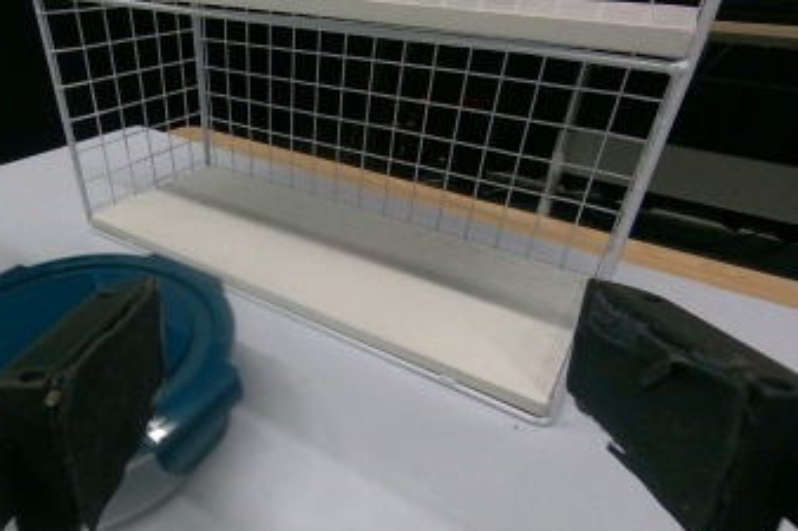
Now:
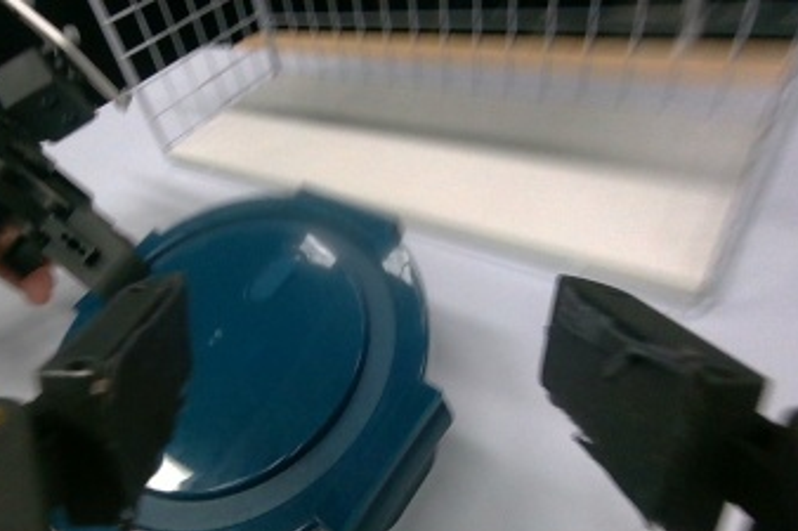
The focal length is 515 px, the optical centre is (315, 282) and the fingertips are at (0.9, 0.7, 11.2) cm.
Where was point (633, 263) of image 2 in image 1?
[492, 379]
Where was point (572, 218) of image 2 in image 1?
[449, 334]
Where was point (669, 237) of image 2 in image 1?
[523, 362]
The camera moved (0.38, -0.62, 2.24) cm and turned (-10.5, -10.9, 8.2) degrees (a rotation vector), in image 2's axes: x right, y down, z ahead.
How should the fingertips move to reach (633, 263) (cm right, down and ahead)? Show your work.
Match in image 1: (492, 379)
Lens distortion: small, but the shift is too small to rely on once the turn is undone
Depth by eye ≈ 24.7 cm
Right of the camera = (x − centre x) × depth / focal length = (633 − 315) × 24.7 / 515 = 15.3 cm
Down from the camera = (y − centre y) × depth / focal length = (263 − 282) × 24.7 / 515 = -0.9 cm
Offset = (right, down, depth) − fingertips = (15.3, -0.9, 24.7) − (0.9, 0.7, 11.2) = (14.4, -1.6, 13.5) cm
Between the fingers? no
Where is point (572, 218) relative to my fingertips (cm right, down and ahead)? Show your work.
Match in image 1: (449, 334)
Lens distortion: small, but the shift is too small to rely on once the turn is undone
Depth by eye ≈ 27.8 cm
Right of the camera = (x − centre x) × depth / focal length = (572 − 315) × 27.8 / 515 = 13.9 cm
Down from the camera = (y − centre y) × depth / focal length = (218 − 282) × 27.8 / 515 = -3.5 cm
Offset = (right, down, depth) − fingertips = (13.9, -3.5, 27.8) − (0.9, 0.7, 11.2) = (13.0, -4.2, 16.6) cm
Between the fingers? no
